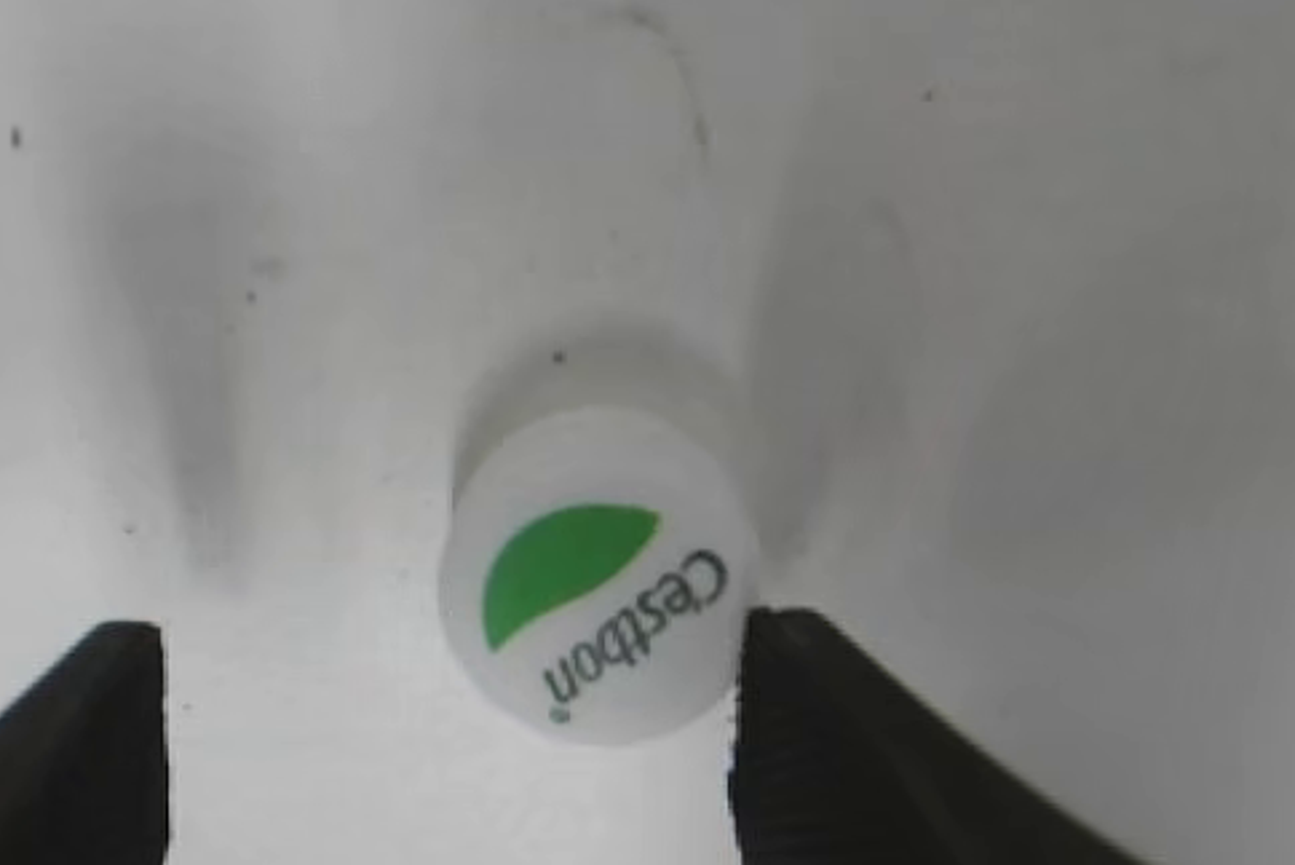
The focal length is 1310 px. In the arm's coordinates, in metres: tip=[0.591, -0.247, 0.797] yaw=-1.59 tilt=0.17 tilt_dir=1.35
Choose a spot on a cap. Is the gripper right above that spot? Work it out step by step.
Cap: at (600, 571)
Where the gripper would land: (459, 690)
Gap right in the image ~ 0.013 m
Gap up in the image ~ 0.014 m
Image right, in the arm's axes = (cos(yaw), sin(yaw)) = (cos(-1.59), sin(-1.59)) = (-0.019, -1.000)
Image up, in the arm's axes = (-sin(yaw), cos(yaw)) = (1.000, -0.019)
Move = gap right * image right + gap up * image up = 0.013 * (-0.019, -1.000) + 0.014 * (1.000, -0.019) = (0.014, -0.013) m
Goal = tip + move = (0.591, -0.247) + (0.014, -0.013) = (0.605, -0.260) m
Distance to move = sqrt(0.014**2 + (-0.013)**2) = 0.019 m
Lined up (within 0.02 m)? 0.019 < 0.02, so yes
